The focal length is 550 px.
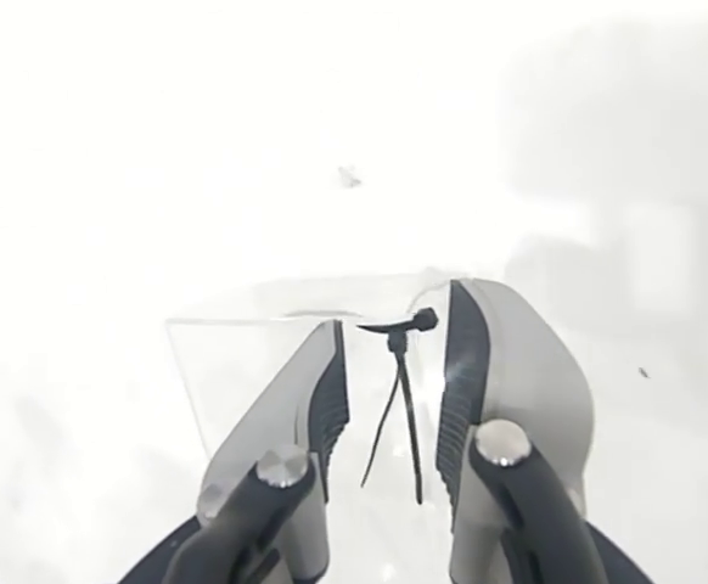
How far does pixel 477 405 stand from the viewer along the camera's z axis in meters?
0.09

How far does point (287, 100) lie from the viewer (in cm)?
18.3

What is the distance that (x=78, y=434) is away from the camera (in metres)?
0.33

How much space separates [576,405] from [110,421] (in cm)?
28.2

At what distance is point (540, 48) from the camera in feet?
0.45

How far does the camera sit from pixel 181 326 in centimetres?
24.8

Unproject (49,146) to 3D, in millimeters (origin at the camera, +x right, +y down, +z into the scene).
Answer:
(-138, -65, 260)

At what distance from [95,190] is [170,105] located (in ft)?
0.22

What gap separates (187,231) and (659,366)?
0.18m

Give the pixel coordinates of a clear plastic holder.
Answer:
(242, 366)

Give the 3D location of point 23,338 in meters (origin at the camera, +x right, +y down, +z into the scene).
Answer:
(-0.193, 0.029, 0.329)

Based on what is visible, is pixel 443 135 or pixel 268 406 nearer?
pixel 268 406

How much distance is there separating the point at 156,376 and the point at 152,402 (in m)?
0.02

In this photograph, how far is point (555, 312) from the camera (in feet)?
0.50

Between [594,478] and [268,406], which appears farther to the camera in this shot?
[594,478]

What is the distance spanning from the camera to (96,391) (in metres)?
0.30

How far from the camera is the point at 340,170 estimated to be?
0.18m

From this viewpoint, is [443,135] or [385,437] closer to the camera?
[443,135]
